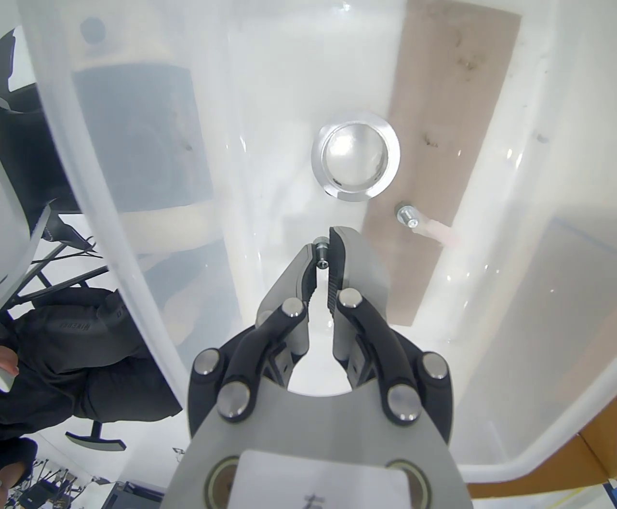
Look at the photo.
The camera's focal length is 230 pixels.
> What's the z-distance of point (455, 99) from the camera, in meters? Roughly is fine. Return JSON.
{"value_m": 0.13}
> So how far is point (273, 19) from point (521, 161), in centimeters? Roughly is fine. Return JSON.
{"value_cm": 17}
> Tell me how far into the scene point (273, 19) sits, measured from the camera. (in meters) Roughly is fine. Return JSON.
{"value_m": 0.11}
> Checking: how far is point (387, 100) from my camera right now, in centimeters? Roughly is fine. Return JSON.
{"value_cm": 13}
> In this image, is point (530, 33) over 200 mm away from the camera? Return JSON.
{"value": false}
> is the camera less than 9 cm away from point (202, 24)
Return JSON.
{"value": false}
